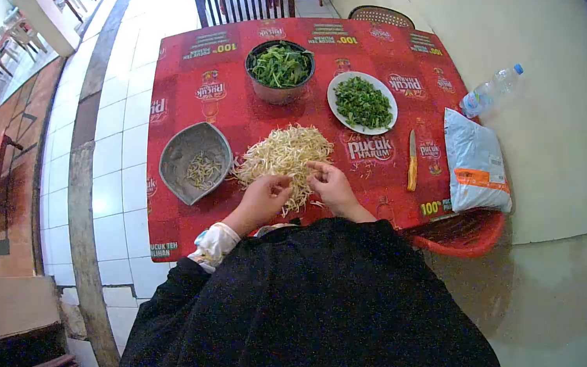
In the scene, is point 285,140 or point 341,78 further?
point 341,78

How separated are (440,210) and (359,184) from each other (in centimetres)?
29.0

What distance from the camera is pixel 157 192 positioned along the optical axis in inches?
22.62

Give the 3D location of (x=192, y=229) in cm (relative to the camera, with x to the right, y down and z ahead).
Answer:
(-25.4, 11.5, 56.3)

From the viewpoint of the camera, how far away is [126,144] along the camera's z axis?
4.335ft

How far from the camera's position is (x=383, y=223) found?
24.18 inches

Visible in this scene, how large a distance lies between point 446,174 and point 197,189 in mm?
755

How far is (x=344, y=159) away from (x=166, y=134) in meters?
0.509

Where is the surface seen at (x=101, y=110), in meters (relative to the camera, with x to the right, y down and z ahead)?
(-1.407, -0.579, 1.306)

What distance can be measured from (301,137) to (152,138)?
42.8cm

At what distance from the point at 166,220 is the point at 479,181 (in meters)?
0.919

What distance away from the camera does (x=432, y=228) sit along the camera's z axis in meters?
0.614

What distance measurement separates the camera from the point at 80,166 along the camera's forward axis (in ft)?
3.992

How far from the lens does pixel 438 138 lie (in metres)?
0.703

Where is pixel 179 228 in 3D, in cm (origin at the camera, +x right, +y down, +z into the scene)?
(-29.3, 11.4, 55.9)

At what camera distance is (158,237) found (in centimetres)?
54.5

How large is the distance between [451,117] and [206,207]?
795mm

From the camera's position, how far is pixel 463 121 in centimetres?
62.0

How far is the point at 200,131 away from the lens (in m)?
0.605
